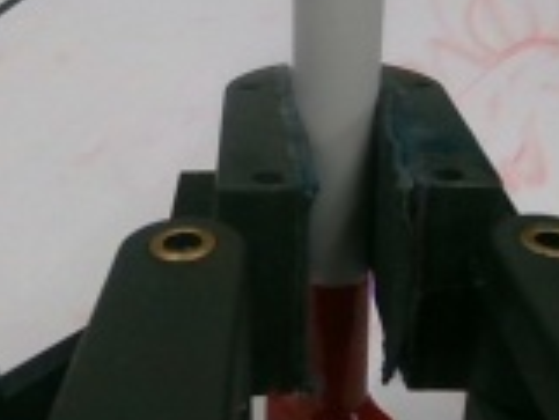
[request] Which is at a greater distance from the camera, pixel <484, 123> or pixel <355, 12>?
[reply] Pixel <484, 123> sits farther back.
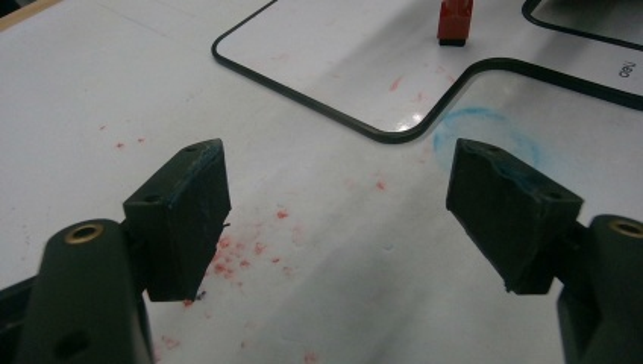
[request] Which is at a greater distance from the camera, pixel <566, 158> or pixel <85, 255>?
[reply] Pixel <566, 158> sits farther back.
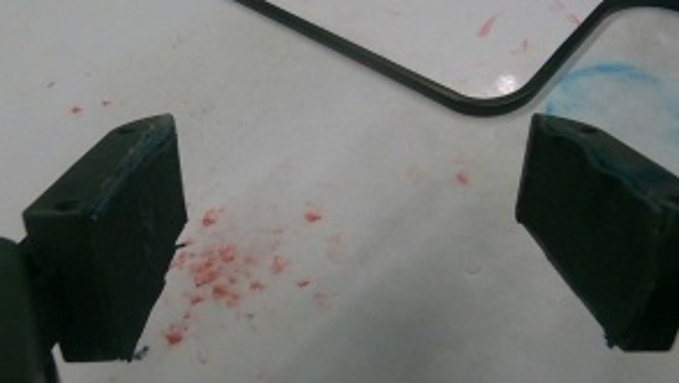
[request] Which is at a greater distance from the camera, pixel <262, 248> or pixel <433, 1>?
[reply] Pixel <433, 1> sits farther back.
